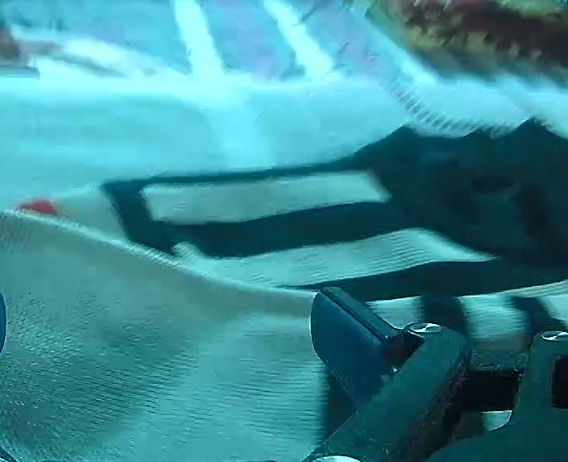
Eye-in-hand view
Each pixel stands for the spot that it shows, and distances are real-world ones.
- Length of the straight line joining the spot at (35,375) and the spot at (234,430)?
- 2.4 in
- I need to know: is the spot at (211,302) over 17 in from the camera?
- No
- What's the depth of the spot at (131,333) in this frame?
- 7.3 in
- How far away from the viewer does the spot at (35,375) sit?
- 6.6 in
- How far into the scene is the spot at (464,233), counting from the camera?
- 10.3 in
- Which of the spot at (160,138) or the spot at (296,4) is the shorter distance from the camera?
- The spot at (160,138)
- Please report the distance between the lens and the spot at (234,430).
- 6.8 in
